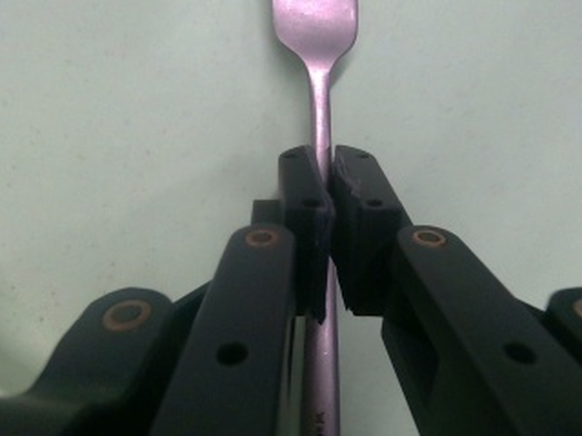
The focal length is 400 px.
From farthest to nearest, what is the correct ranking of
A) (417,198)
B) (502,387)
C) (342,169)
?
(417,198) > (342,169) > (502,387)

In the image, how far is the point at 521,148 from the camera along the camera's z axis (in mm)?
130

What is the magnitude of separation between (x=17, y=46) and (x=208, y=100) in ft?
0.17

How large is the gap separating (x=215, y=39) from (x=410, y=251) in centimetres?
8.2

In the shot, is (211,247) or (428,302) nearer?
(428,302)

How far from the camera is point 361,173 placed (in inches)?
3.67

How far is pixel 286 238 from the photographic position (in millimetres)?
79

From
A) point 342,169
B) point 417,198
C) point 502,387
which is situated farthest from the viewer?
point 417,198

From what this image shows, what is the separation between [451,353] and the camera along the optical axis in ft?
0.19

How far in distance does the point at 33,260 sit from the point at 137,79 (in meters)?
0.06

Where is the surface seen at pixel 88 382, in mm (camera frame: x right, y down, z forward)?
(-27, 22, 52)

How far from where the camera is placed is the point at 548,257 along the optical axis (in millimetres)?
132

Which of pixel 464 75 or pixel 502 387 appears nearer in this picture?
pixel 502 387

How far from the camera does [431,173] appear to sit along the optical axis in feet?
0.41

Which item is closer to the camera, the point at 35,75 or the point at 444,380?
the point at 444,380

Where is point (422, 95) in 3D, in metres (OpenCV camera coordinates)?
(0.042, -0.039, 0.124)

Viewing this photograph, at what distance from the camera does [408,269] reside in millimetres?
73

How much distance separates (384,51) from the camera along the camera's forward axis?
0.12 metres

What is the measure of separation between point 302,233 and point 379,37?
0.07 m

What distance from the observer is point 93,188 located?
107 mm

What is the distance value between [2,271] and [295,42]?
9.8 centimetres

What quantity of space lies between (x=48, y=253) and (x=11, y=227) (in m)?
0.01

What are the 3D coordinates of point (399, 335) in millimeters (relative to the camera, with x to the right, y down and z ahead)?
(22, 24, 79)
